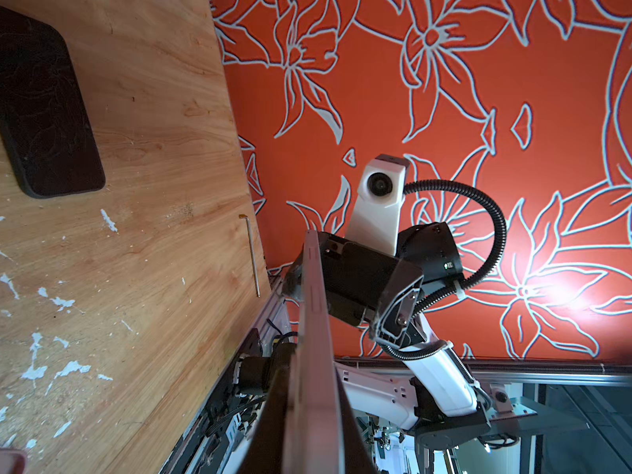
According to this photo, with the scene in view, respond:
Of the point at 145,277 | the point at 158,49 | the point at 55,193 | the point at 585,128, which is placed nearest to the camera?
the point at 55,193

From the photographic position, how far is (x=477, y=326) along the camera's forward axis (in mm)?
751

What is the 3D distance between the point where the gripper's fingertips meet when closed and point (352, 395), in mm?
412

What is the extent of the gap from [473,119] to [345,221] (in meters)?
0.357

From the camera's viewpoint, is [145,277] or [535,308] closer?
[145,277]

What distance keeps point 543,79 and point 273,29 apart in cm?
58.6

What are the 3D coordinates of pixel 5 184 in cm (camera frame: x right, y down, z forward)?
(-26.0, -4.1, 20.5)

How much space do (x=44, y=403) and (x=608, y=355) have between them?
1.087m

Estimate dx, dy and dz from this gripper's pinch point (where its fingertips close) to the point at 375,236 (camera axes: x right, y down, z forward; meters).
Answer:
(0.062, -0.049, 0.161)

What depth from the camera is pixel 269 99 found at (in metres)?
0.659

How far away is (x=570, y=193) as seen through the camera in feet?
2.007

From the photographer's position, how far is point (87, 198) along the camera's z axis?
270mm

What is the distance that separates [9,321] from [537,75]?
2.836ft

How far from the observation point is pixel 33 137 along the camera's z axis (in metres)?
0.219

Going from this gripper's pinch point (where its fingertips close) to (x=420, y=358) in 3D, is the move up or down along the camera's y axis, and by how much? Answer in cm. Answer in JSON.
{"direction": "down", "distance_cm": 10.0}

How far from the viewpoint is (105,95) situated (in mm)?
297

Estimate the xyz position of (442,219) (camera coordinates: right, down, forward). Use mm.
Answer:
(310, -43, 676)

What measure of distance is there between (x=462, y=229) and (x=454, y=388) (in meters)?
0.394

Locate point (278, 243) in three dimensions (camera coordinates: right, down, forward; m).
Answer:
(-0.111, 0.016, 0.781)

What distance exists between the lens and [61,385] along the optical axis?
0.236 metres

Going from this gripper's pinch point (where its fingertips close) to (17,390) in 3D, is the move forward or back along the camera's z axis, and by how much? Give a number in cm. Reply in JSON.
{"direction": "forward", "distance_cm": 11.1}

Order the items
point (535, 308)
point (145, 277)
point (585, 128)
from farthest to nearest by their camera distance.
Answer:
1. point (535, 308)
2. point (585, 128)
3. point (145, 277)

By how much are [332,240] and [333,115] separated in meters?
0.477

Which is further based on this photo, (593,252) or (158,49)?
(593,252)

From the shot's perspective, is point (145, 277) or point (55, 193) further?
point (145, 277)

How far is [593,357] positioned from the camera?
722 millimetres

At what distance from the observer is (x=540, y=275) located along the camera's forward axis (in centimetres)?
67.9
